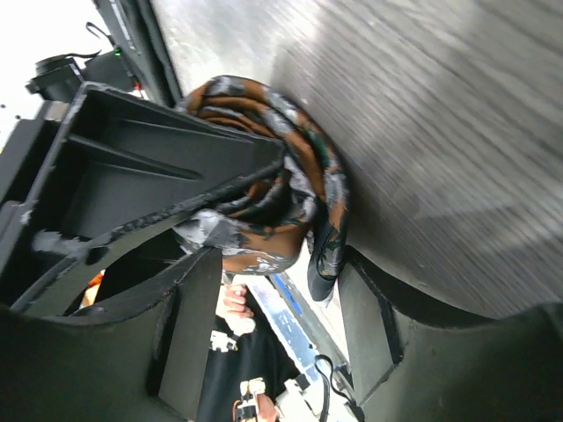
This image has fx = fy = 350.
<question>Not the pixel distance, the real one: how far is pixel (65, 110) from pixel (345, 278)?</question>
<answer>about 12.8 cm</answer>
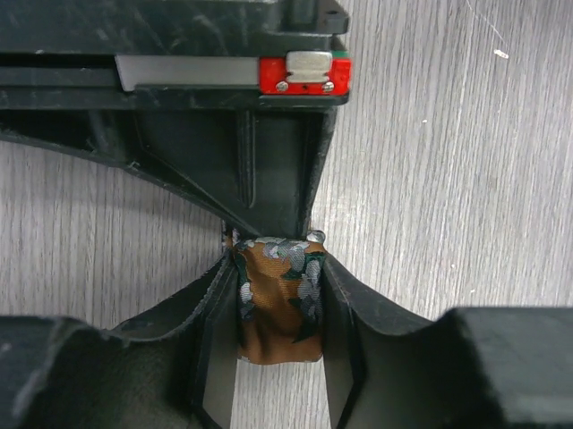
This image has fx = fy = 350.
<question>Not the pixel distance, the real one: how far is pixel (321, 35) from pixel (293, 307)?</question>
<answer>about 9.0 cm</answer>
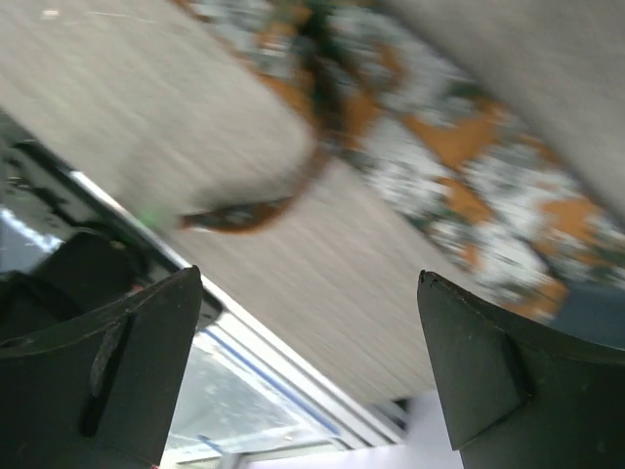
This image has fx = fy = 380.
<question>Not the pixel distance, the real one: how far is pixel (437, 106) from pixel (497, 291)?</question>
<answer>about 11.6 cm</answer>
